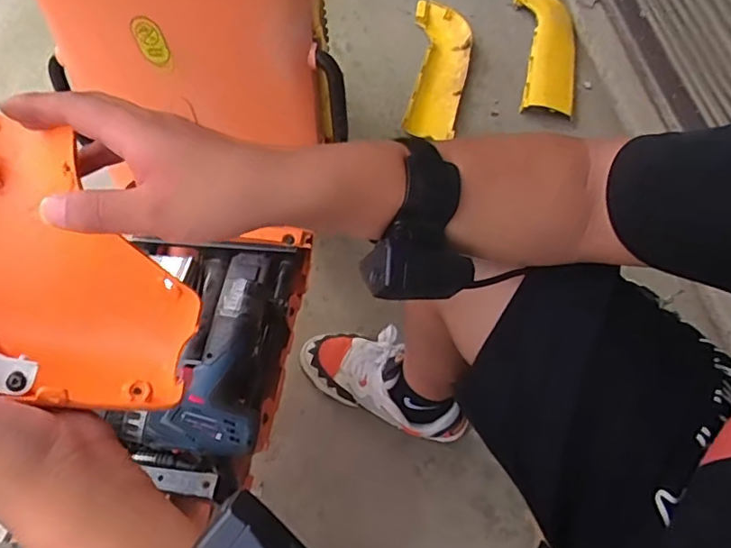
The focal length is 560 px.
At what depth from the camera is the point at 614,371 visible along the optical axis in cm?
46.4

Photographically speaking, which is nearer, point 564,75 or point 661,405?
point 661,405

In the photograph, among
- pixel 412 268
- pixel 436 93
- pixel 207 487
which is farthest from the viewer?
pixel 436 93

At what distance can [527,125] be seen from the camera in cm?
118.6

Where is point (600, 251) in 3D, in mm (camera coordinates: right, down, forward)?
(161, -16, 389)

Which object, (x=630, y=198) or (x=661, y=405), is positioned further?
(x=661, y=405)

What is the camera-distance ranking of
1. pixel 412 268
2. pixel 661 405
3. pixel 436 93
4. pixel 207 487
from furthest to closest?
pixel 436 93
pixel 207 487
pixel 661 405
pixel 412 268

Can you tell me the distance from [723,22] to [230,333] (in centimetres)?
122.4

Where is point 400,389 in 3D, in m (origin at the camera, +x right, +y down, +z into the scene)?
(0.047, 0.157, 0.773)

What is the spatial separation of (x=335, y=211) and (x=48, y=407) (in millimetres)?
185

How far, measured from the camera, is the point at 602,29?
4.363ft

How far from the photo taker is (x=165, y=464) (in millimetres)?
597

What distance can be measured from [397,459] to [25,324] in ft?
2.041

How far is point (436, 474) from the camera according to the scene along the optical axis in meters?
0.852

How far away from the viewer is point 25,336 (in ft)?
1.151

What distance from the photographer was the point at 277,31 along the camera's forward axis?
1.848 ft

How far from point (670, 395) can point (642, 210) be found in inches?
6.84

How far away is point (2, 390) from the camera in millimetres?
277

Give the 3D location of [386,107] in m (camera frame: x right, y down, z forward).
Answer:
(0.045, -0.366, 1.219)

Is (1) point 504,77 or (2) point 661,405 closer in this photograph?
(2) point 661,405

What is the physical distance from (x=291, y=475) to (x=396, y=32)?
1033mm

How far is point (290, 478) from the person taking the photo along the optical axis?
2.725 ft

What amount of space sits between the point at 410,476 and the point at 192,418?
391 mm
